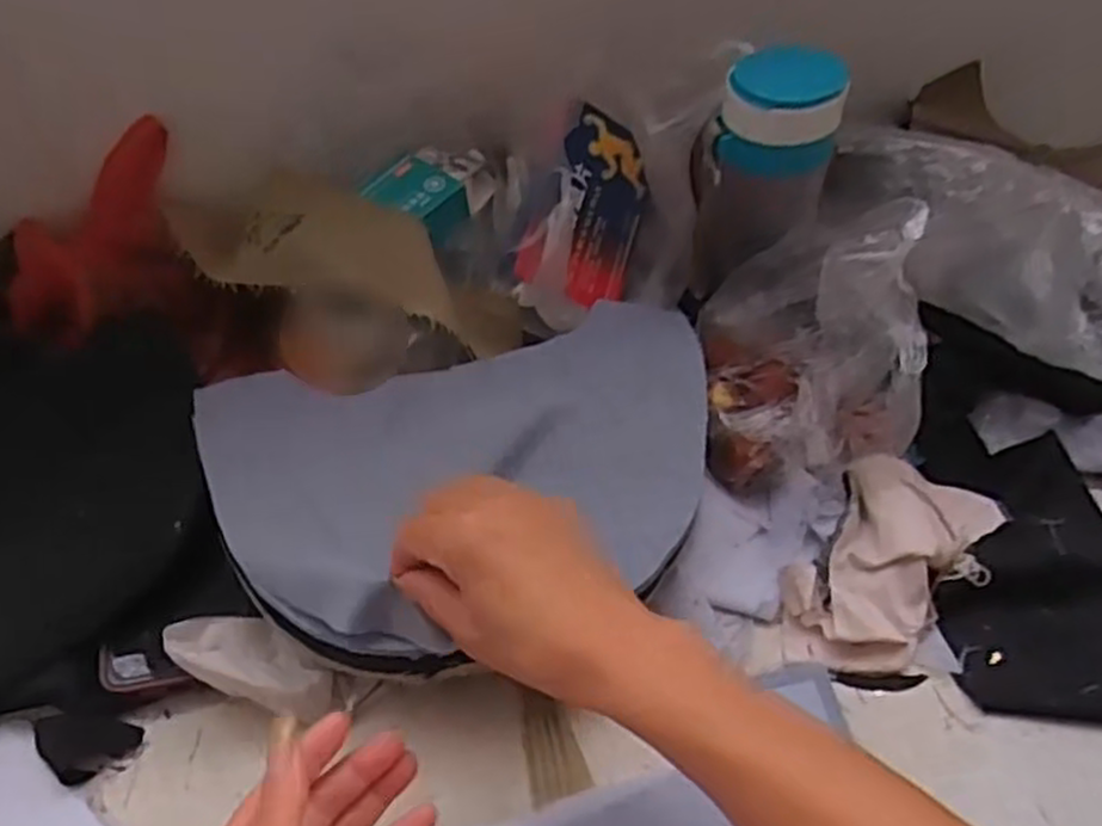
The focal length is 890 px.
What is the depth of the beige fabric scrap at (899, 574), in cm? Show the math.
Endpoints: (911, 465), (789, 661)
Actual size ≈ 12.5 cm
Apparent size = √((911 − 789)² + (661 − 465)²) = 231 px
Depth = focal length × actual size ÷ apparent size = 890 × 12.5 ÷ 231 = 48.2 cm
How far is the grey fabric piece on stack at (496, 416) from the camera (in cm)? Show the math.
Endpoints: (220, 533), (705, 432)
Actual size ≈ 25.8 cm
Apparent size = √((705 − 220)² + (533 − 432)²) = 495 px
Depth = focal length × actual size ÷ apparent size = 890 × 25.8 ÷ 495 = 46.4 cm
